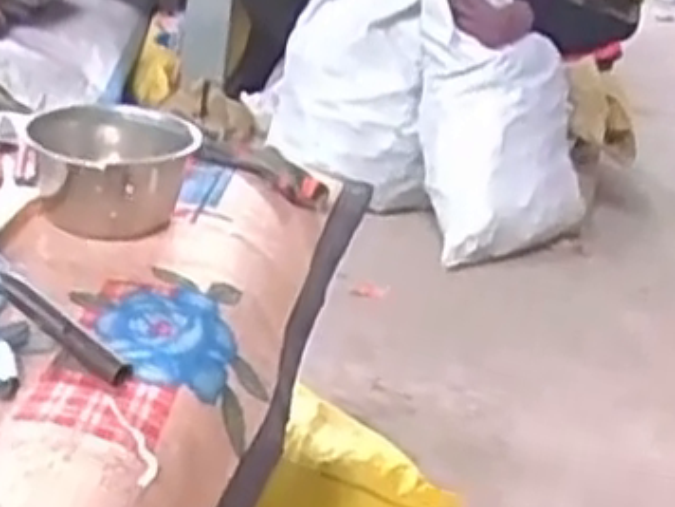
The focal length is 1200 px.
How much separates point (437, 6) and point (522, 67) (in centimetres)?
22.3

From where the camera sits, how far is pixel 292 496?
1.313m

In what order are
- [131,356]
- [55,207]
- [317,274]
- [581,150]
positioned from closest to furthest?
[131,356] → [55,207] → [317,274] → [581,150]

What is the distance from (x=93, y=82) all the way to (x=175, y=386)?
1885mm

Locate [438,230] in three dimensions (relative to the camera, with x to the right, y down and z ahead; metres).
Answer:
(0.199, -0.045, 2.398)

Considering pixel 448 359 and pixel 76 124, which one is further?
pixel 448 359

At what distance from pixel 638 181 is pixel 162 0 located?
1109 mm

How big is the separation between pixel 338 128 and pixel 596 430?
2.949 ft

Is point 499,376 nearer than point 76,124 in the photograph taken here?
No

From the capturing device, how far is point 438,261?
233.9cm

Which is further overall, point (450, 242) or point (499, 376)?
point (450, 242)

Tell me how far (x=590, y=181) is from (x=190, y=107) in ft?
2.796

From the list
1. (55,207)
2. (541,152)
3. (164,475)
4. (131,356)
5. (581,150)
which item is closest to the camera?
(164,475)

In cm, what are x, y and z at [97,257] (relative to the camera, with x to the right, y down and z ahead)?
(-15.9, 0.3, 79.1)

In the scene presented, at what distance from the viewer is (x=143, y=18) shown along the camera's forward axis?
94.93 inches

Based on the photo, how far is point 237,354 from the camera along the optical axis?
733mm

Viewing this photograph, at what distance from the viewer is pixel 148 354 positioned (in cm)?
67.2

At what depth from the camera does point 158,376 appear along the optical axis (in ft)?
2.136

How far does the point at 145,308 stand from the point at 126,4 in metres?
1.766

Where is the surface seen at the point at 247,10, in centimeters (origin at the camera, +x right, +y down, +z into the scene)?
(-19.2, -51.9, 255.9)

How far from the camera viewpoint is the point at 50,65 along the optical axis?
248.2 centimetres

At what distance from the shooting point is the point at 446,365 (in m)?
1.805

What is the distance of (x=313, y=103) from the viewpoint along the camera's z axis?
2.428 m
